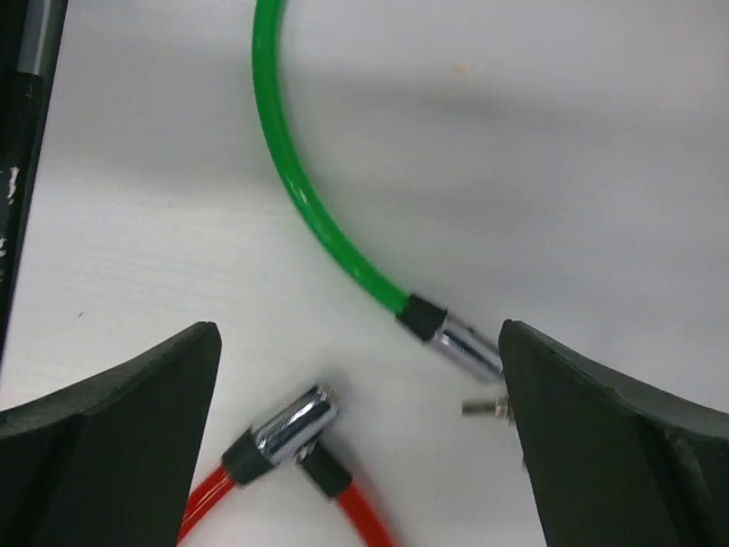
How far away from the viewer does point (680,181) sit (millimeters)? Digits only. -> 275
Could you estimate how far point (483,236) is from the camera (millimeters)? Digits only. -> 264
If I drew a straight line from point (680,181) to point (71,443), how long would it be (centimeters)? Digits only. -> 31.0
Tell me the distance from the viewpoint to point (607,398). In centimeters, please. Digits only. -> 8.7
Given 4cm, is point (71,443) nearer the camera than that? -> No.
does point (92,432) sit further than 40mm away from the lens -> Yes.
